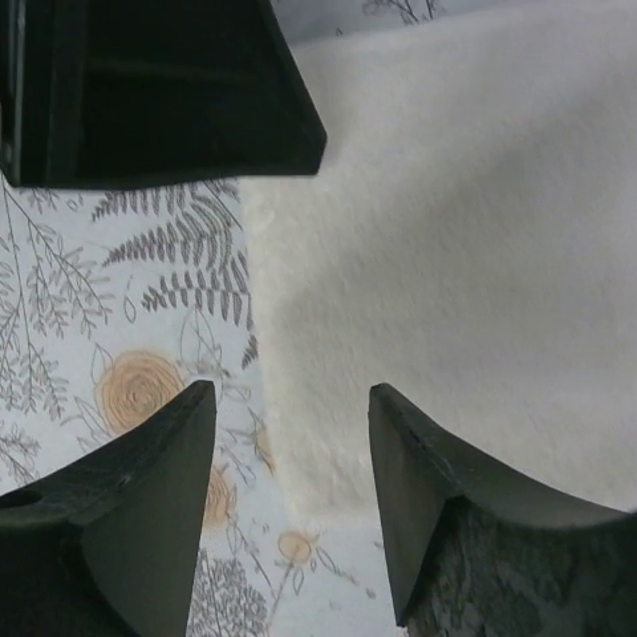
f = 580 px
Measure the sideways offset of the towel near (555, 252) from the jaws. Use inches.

Right: 3.1 inches.

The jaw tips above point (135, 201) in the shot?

No.

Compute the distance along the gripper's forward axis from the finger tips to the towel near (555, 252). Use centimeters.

4.3 centimeters.

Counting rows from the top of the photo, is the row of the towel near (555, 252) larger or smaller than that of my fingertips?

Smaller.

